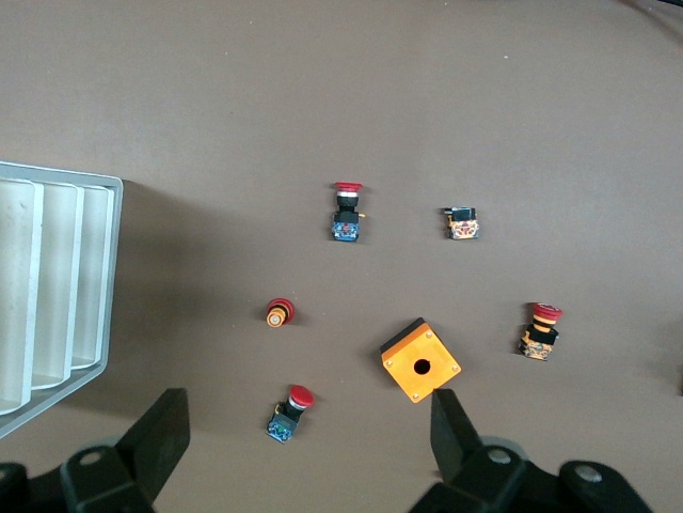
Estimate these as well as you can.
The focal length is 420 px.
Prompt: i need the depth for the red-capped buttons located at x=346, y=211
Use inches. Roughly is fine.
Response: 22 in

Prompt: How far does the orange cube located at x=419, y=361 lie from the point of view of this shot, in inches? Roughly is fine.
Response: 21 in

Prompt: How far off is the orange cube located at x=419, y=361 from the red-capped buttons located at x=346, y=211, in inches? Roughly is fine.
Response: 9 in

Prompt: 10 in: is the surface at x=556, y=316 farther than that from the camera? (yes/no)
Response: yes

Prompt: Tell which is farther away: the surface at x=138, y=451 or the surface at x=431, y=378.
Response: the surface at x=431, y=378

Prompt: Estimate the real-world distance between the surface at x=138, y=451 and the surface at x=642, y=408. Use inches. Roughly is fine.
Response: 28 in

